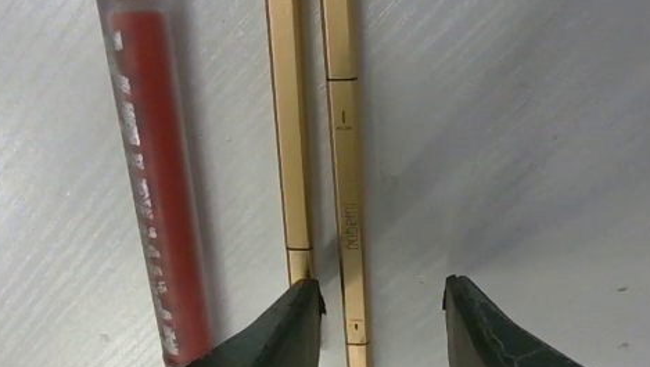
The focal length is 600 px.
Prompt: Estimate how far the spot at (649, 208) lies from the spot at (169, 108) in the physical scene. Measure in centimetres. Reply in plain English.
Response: roughly 11.4 cm

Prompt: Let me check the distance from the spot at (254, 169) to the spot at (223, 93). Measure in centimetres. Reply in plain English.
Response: I get 1.9 cm.

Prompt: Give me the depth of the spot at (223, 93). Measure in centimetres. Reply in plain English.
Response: About 13.6 cm from the camera.

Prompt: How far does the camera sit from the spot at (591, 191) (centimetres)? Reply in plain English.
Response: The camera is 13.8 cm from the spot at (591, 191).

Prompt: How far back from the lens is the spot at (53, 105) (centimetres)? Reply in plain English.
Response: It's roughly 14.1 cm from the lens.

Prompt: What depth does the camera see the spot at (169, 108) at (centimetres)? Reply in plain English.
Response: Looks like 13.0 cm.

